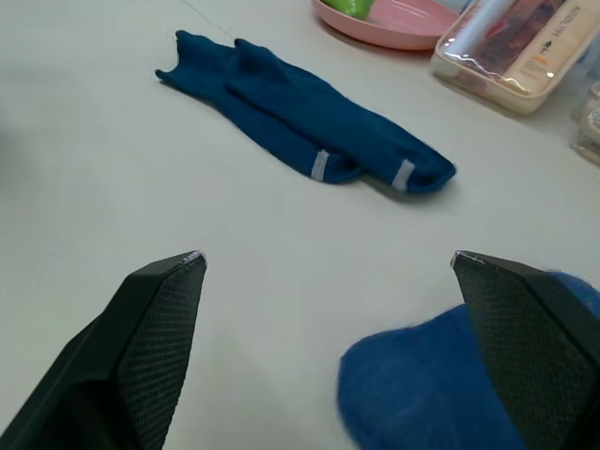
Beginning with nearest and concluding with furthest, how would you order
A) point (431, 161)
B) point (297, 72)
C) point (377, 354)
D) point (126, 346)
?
point (126, 346) → point (377, 354) → point (431, 161) → point (297, 72)

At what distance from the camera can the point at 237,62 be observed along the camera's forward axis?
12.58 inches

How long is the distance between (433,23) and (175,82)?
36.3 centimetres

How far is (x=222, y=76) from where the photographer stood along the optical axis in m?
0.319

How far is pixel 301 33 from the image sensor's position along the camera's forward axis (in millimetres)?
428

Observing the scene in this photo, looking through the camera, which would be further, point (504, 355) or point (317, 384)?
point (317, 384)

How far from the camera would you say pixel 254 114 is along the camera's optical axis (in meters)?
0.291

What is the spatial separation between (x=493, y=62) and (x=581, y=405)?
39.9 centimetres

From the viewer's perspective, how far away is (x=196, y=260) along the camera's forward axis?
9.9cm

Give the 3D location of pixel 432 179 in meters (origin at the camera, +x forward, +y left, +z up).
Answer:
(0.246, -0.087, 0.030)

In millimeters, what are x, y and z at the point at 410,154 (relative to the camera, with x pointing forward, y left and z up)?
(248, -73, 46)

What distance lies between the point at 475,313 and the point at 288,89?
0.253m

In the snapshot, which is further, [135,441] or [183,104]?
[183,104]

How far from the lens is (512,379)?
7.4 cm

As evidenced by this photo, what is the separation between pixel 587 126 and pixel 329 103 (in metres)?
0.253

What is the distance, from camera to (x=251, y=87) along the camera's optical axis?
1.001 feet

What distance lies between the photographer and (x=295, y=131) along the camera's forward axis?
281 millimetres

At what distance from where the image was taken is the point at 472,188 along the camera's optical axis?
10.44 inches

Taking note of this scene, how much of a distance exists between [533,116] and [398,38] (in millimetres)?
166

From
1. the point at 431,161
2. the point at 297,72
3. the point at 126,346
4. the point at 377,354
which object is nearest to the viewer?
the point at 126,346

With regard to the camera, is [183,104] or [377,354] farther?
[183,104]

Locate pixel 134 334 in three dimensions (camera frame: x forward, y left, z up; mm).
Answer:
(61, 27, -18)

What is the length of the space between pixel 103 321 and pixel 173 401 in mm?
25
